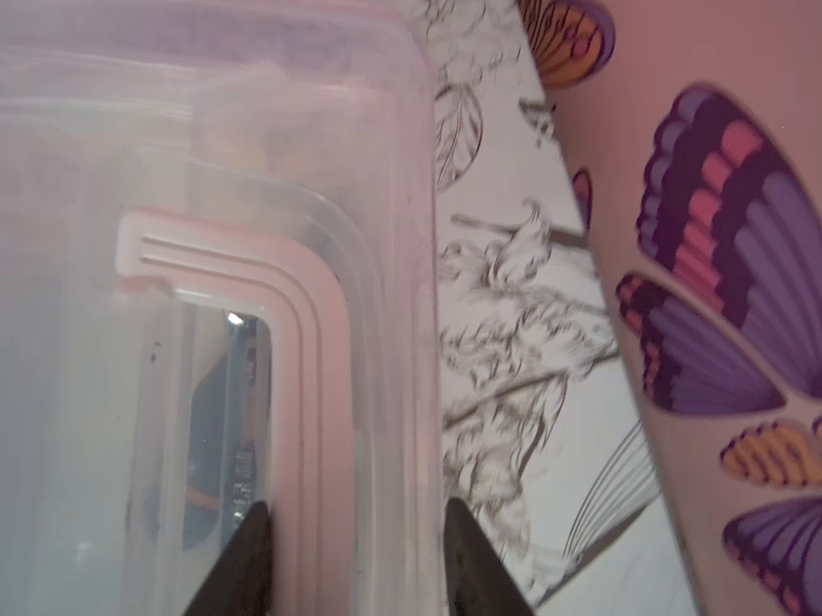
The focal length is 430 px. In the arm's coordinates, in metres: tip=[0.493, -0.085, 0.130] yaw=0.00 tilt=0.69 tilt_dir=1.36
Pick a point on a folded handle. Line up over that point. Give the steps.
Folded handle: pixel (292, 320)
Spot straight below the gripper: (358, 527)
Gap right in the picture: about -0.016 m
Gap up in the picture: about 0.043 m
Picture right, in the arm's axes = (cos(yaw), sin(yaw)) = (cos(0.00), sin(0.00)) = (1.000, 0.000)
Picture up, in the arm's axes = (-sin(yaw), cos(yaw)) = (0.000, 1.000)
Move = gap right * picture right + gap up * picture up = -0.016 * (1.000, 0.000) + 0.043 * (0.000, 1.000) = (-0.016, 0.043) m
Goal = tip + move = (0.493, -0.085) + (-0.016, 0.043) = (0.477, -0.042) m
Distance to move = sqrt((-0.016)^2 + 0.043^2) = 0.046 m
Lined up before the move (within 0.02 m)? 0.046 >= 0.02, so no
